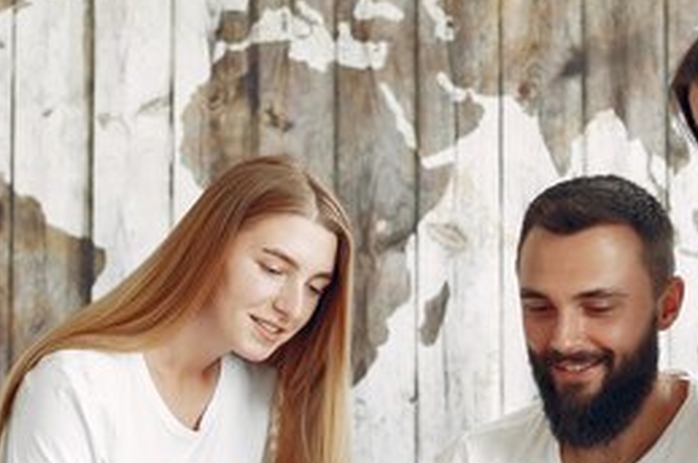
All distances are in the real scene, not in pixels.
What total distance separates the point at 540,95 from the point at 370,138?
27cm

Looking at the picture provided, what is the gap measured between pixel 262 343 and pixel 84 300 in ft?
2.62

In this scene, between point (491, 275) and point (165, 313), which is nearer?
point (165, 313)

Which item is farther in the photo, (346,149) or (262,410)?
(346,149)

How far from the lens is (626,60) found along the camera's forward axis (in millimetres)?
3262

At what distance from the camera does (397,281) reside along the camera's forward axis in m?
3.23

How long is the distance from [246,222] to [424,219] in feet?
2.41

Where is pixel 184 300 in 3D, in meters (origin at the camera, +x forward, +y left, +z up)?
(2.55, 0.20, -0.08)

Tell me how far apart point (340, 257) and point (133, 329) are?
0.27 m

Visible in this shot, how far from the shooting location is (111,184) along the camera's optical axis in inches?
129

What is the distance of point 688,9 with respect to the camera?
10.7 ft

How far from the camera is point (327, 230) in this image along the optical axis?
8.39 feet

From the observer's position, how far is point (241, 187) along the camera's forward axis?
8.42 feet

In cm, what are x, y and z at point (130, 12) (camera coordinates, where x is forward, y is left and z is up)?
(333, 34, 34)

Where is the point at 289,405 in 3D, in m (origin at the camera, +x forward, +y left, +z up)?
(2.64, 0.07, -0.22)

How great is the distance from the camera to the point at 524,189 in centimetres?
324

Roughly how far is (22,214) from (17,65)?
239 mm

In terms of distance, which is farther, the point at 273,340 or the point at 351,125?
the point at 351,125

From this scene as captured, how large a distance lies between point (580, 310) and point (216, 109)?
90cm

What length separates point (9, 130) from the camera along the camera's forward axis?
332 centimetres

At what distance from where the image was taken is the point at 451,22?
10.8 ft
